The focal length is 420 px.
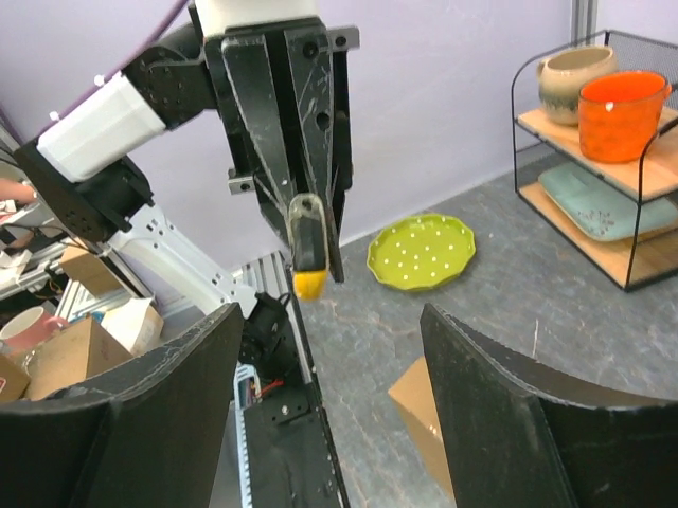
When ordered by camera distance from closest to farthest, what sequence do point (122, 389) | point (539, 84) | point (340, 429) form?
point (122, 389)
point (340, 429)
point (539, 84)

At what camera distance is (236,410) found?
645 millimetres

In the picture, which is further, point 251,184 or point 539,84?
point 539,84

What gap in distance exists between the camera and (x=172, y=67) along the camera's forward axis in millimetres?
294

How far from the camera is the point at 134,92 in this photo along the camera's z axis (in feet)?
1.08

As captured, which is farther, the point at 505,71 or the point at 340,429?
the point at 505,71

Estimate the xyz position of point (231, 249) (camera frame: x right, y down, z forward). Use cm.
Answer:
(-22.8, -1.3, 89.6)

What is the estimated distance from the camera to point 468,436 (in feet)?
0.31

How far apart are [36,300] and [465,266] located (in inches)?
49.87

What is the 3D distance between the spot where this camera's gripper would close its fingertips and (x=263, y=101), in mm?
115

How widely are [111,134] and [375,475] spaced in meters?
0.48

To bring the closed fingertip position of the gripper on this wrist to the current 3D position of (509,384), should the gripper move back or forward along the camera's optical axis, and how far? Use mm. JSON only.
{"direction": "back", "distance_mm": 68}

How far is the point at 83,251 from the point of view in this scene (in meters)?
0.95

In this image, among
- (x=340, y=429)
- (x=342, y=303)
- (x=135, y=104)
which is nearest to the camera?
(x=135, y=104)

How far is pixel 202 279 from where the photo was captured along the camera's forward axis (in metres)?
0.54

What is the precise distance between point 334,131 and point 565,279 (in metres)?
0.54

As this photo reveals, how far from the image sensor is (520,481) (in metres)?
0.07

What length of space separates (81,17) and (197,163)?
271mm

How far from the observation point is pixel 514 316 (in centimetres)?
61.0

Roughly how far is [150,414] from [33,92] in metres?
0.78

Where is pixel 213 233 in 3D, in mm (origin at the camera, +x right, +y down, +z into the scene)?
(-258, -45, 862)

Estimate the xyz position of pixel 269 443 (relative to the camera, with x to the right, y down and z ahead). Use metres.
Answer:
(-0.095, 0.267, 0.583)

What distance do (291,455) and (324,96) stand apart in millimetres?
502

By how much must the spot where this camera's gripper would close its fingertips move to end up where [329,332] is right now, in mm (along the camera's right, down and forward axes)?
(-10, 111, 553)

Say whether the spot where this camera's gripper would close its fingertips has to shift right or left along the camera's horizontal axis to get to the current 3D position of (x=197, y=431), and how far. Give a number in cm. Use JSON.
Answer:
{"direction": "left", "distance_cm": 3.1}

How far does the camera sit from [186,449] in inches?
3.52

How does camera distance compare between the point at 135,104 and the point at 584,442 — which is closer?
the point at 584,442
